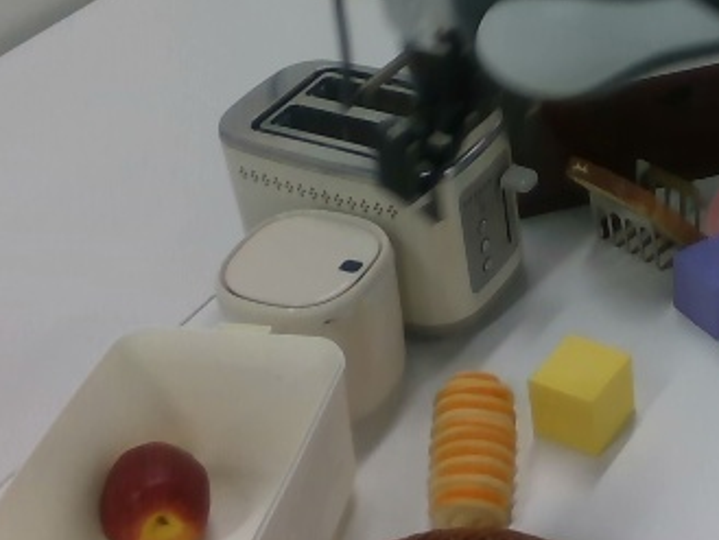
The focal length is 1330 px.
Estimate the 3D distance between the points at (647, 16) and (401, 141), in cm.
26.1
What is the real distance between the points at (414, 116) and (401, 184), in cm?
4.5
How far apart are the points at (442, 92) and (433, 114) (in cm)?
2.4
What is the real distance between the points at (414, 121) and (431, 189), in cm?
5.7
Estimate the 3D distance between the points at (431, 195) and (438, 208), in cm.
1.6
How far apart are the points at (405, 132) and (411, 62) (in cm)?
4.7
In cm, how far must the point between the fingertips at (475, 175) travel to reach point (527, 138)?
4.6
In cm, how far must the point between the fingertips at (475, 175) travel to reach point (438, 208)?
5.0
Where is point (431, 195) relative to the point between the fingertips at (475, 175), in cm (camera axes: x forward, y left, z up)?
-5.1, 2.7, -1.1
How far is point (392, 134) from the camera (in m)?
0.83
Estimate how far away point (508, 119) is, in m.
0.95
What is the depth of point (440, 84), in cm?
81.7
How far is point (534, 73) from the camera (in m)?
0.64
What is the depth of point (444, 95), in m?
0.82
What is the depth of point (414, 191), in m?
0.86
